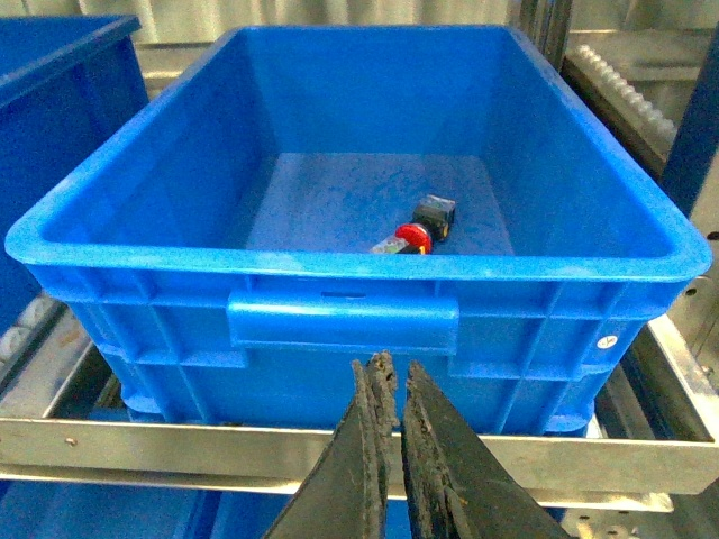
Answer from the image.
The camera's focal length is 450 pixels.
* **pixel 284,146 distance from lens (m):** 0.63
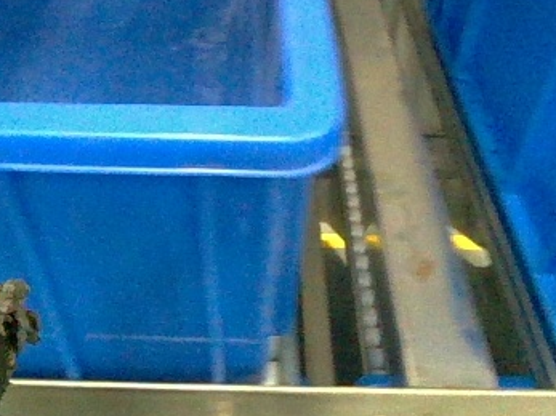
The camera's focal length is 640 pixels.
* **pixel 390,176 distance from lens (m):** 0.37
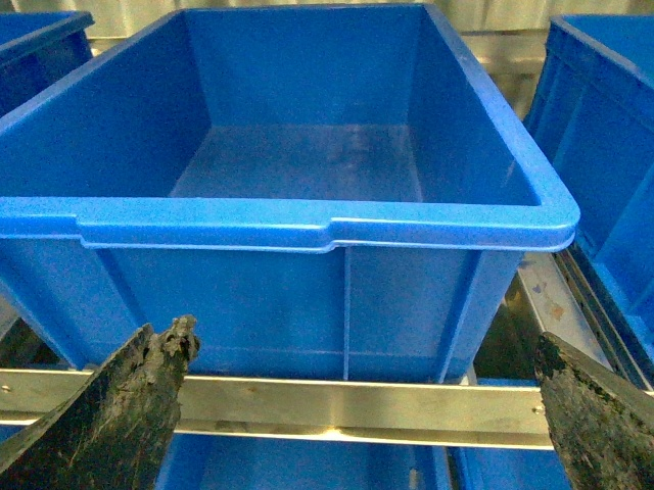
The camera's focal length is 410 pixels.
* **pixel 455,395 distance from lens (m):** 0.27
